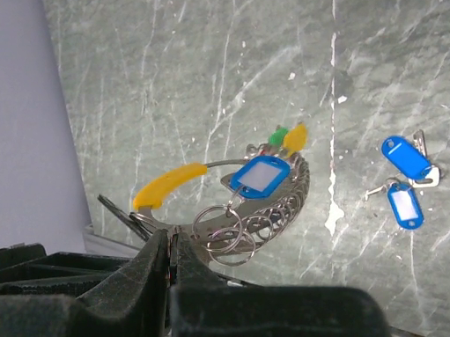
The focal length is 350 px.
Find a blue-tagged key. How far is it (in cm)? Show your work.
Position in the image: (410, 162)
Opposite edges: (386, 139), (425, 176)
Span in the image = √((425 − 386)² + (176 − 139)²) = 54 px
Physical span ≈ 4.8 cm
Depth = focal length × physical span ÷ span in the image = 350 × 4.8 ÷ 54 = 31.1 cm
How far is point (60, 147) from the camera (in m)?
0.716
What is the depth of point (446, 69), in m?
0.289
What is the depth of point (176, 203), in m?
0.558
